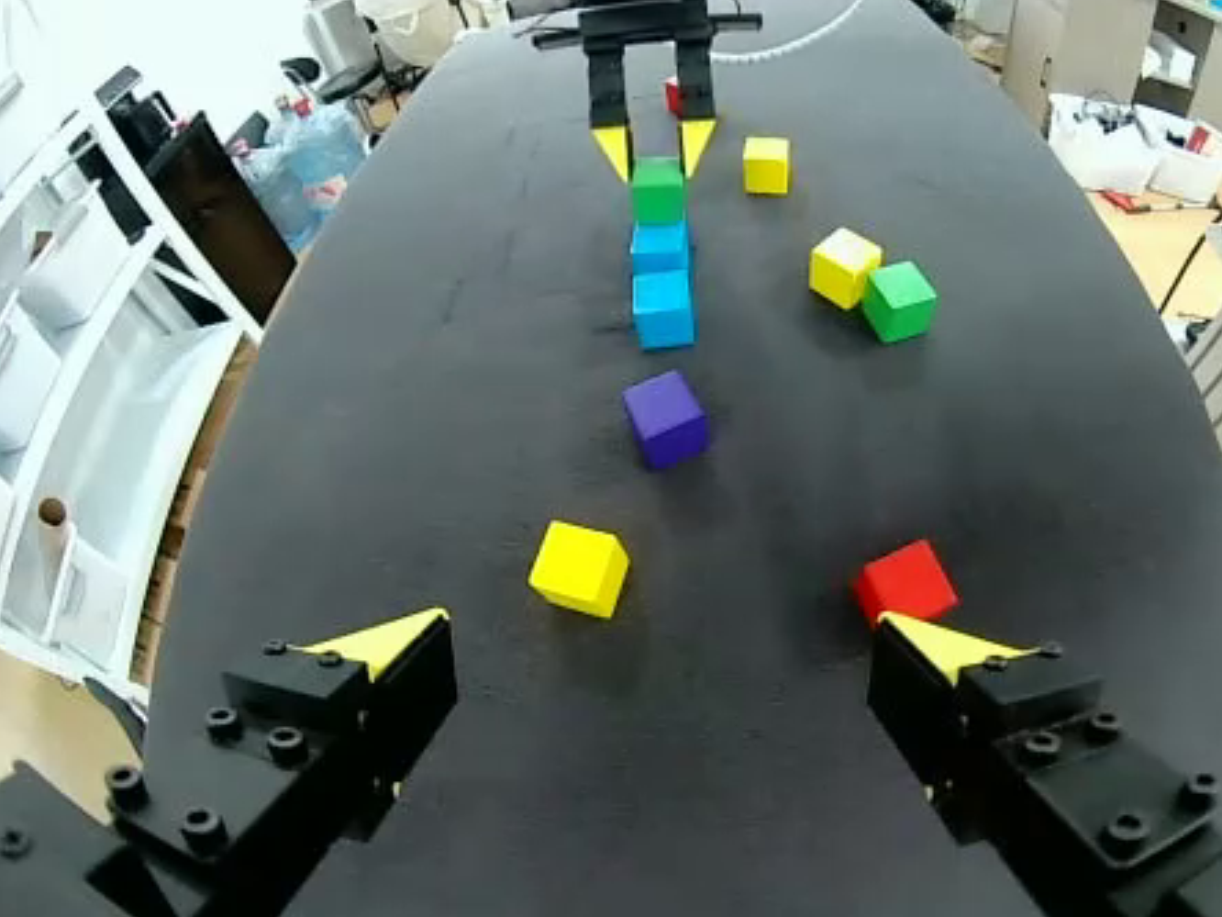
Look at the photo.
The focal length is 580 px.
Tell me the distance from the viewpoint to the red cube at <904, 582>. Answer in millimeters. Roughly 208 mm from the viewpoint.
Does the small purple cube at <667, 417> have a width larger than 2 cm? Yes
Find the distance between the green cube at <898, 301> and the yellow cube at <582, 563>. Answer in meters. Around 0.206 m, point to point.
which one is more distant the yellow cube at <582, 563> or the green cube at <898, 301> That's the green cube.
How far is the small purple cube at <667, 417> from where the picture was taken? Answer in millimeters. 265 mm.
